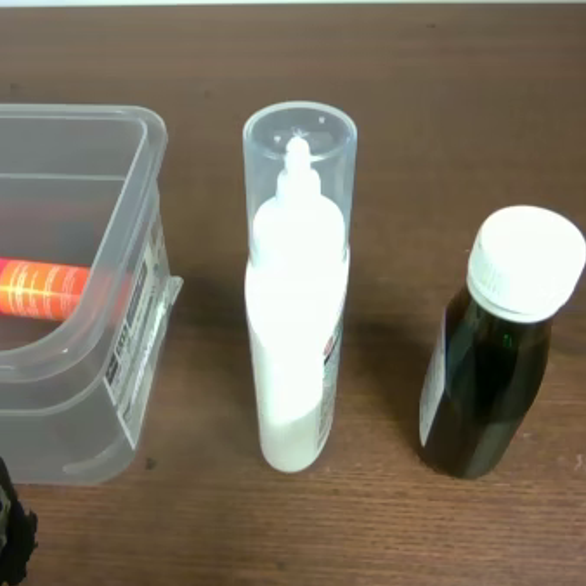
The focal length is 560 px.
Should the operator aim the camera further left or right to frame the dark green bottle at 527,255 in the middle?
right
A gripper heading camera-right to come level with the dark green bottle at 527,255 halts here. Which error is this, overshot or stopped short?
stopped short
